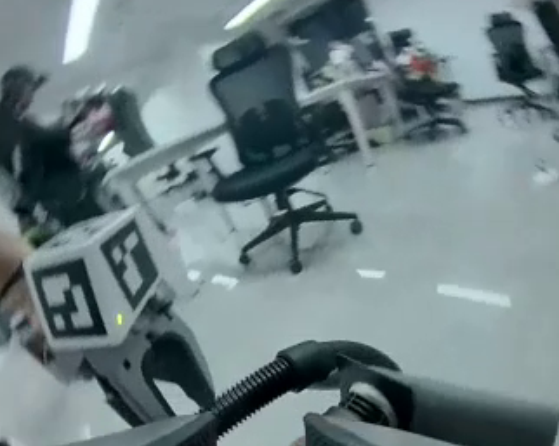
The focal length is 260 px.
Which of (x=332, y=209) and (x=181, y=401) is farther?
(x=332, y=209)

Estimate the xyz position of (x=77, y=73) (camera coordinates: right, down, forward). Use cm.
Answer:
(-294.8, -244.9, 327.9)

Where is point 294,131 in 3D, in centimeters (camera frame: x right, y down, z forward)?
(7.8, -48.3, 139.3)

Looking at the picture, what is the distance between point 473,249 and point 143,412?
111.1 cm

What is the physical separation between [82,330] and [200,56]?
4904mm

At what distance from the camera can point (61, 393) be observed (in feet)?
2.990

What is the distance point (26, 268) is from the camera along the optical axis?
12.8 cm

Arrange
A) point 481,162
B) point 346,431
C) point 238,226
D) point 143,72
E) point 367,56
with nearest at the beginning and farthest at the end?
point 346,431, point 481,162, point 238,226, point 367,56, point 143,72

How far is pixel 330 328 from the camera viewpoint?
0.779 metres

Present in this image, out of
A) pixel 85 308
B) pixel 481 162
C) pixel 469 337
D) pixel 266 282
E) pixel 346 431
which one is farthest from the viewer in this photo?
pixel 481 162

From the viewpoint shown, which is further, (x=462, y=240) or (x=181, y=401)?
(x=462, y=240)

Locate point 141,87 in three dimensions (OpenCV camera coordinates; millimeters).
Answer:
(-2443, -2598, 4428)

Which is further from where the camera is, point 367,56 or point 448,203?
point 367,56

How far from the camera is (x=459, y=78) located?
3.759m

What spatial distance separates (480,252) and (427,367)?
1.776 ft

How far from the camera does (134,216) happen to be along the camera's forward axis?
0.581 ft

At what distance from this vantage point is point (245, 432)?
519 mm

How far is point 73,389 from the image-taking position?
90.5 centimetres

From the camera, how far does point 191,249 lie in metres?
2.108

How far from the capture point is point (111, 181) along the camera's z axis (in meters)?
1.073

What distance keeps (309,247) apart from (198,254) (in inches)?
37.56

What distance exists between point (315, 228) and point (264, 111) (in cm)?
69.9

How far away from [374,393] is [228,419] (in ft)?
0.414
